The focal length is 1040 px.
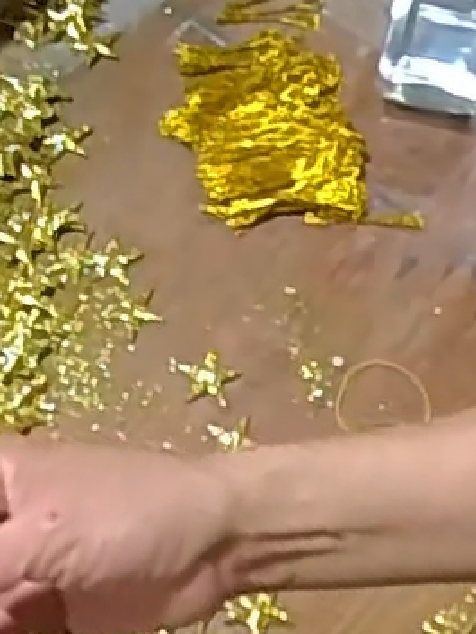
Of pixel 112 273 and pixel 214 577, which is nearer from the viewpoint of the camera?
pixel 214 577

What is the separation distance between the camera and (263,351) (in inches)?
24.64

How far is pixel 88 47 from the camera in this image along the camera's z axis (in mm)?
720

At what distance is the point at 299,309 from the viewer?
2.086 ft

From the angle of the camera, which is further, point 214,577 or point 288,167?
point 288,167

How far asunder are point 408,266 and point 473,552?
1.022 feet

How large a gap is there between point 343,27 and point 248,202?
17.4 cm

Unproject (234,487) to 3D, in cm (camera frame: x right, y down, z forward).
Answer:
(-0.2, 5.4, 34.1)

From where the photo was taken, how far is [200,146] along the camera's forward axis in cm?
67.9

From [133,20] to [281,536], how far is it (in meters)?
0.489

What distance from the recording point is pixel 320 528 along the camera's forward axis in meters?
0.351

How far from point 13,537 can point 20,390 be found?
0.280 metres

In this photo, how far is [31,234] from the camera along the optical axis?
25.29 inches

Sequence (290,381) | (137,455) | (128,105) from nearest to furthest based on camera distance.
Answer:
1. (137,455)
2. (290,381)
3. (128,105)

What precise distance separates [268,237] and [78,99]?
0.167 m

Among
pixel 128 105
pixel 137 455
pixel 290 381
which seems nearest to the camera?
pixel 137 455

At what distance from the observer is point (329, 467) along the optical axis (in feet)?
1.161

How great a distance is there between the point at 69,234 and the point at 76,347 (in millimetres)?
78

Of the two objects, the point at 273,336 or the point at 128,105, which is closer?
the point at 273,336

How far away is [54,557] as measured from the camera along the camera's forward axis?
0.316 metres

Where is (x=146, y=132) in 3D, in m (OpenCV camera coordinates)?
(-0.061, -0.124, 0.691)

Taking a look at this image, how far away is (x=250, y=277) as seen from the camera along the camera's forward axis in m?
0.643

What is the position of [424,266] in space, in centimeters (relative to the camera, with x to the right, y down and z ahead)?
(11.5, -3.2, 65.8)
